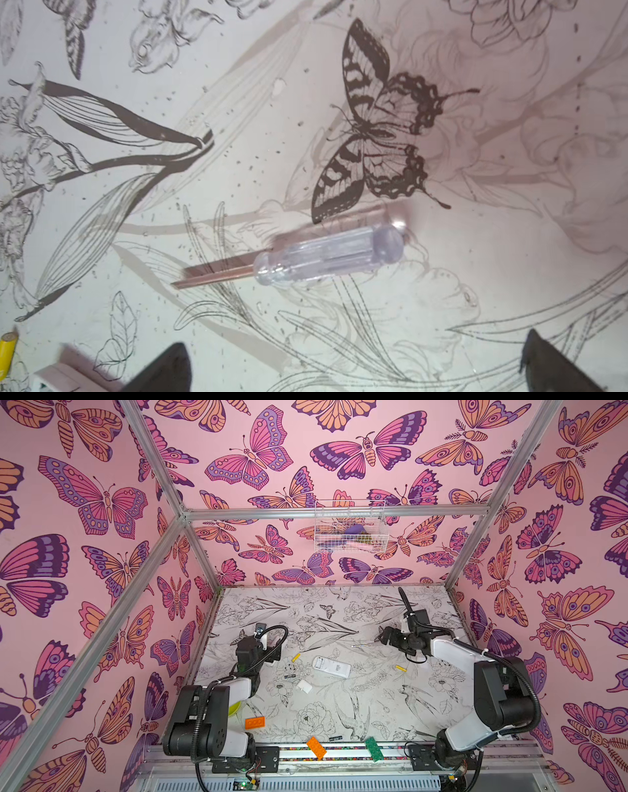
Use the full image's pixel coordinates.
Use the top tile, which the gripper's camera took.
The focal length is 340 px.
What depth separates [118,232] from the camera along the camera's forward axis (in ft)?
0.84

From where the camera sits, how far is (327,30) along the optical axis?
16.0 centimetres

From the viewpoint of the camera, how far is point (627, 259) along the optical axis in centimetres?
10.5

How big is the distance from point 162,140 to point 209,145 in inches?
1.64

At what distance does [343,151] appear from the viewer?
160 mm

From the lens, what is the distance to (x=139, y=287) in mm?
246

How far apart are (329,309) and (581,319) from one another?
0.10 metres

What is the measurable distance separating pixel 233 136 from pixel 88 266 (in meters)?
0.16

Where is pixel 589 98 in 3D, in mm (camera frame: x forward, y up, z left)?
(106, 32, -97)

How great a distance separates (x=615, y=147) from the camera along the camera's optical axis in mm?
104

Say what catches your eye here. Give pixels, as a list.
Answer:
- clear-handled screwdriver (326, 256)

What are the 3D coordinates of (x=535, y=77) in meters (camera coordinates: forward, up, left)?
(0.115, 0.041, -0.083)

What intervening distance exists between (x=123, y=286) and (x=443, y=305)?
0.21 metres

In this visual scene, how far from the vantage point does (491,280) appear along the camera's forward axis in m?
0.13

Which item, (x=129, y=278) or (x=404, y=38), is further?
(x=129, y=278)

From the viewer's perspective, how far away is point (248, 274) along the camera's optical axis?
19.5 centimetres

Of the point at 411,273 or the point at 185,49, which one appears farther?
the point at 185,49

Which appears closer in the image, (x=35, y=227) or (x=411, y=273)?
(x=411, y=273)
